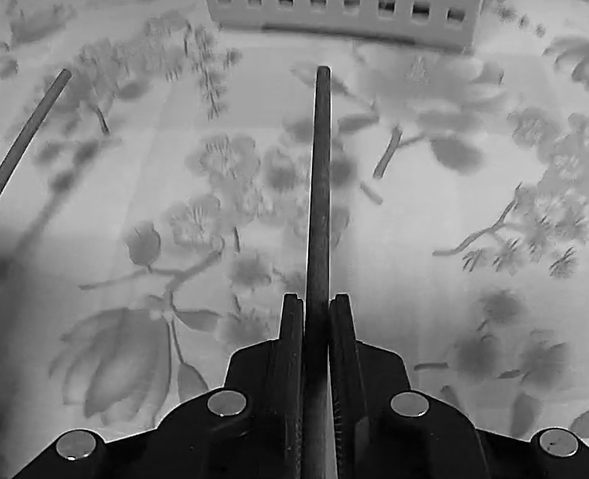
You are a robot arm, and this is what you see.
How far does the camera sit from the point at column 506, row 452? 7.3 cm
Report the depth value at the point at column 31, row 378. 15.6 cm
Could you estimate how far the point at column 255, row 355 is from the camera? 10.0 cm
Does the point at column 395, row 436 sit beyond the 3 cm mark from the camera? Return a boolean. true
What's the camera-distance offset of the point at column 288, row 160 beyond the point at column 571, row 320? 4.7 cm
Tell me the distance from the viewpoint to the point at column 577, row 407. 13.2 cm
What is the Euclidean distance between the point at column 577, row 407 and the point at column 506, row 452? 8.4 cm
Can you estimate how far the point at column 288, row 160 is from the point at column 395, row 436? 13.6 cm
